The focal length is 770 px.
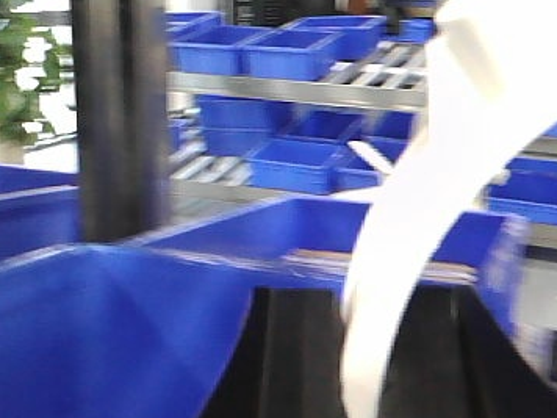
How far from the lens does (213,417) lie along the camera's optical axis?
0.304ft

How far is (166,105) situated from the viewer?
0.91 metres

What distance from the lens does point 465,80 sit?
0.333ft

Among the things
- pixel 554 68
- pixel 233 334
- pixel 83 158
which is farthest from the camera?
pixel 83 158

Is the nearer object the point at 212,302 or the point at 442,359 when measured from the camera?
the point at 442,359

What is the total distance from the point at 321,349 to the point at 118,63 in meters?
0.81

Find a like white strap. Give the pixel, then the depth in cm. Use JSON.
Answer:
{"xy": [401, 224], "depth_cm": 10.6}

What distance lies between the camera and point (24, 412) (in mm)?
644

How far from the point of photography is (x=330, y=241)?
107.7cm

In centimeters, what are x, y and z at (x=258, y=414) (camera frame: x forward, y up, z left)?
(9.2, -2.3, 0.2)

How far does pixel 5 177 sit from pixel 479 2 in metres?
1.27

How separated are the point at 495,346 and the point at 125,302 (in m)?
0.61

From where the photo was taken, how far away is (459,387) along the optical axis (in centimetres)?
9.7

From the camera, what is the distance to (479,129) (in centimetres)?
9.9

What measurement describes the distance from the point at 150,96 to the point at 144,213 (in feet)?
0.43

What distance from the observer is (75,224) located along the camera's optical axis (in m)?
1.00

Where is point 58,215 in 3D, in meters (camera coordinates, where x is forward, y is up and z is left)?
(1.114, -0.006, 0.298)

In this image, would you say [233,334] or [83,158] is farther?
[83,158]
